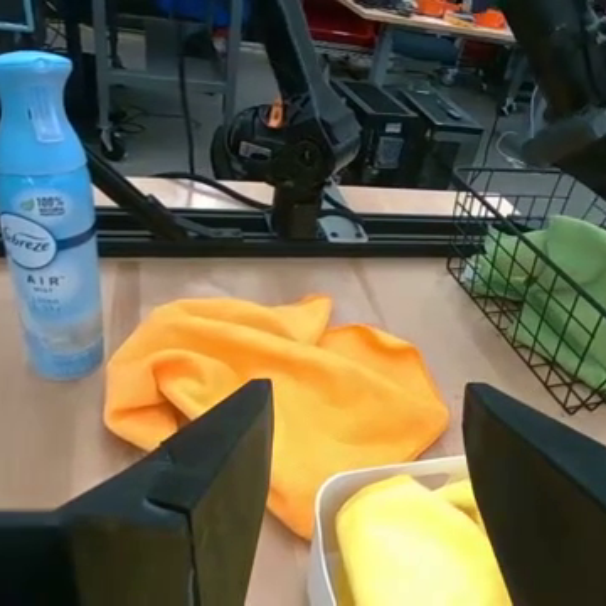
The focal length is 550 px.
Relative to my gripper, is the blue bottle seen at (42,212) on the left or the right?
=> That's left.
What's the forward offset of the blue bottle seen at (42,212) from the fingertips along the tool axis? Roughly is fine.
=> Close to 24 centimeters.
